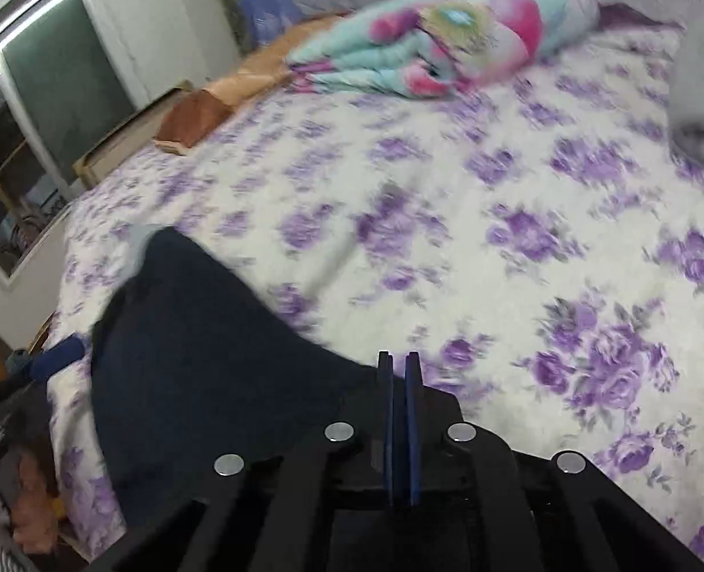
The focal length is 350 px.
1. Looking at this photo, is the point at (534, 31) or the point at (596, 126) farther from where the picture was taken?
the point at (534, 31)
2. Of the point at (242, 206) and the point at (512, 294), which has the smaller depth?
the point at (512, 294)
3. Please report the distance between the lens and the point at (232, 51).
55 inches
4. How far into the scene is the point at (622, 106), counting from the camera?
10 inches
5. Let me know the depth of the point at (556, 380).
5 inches
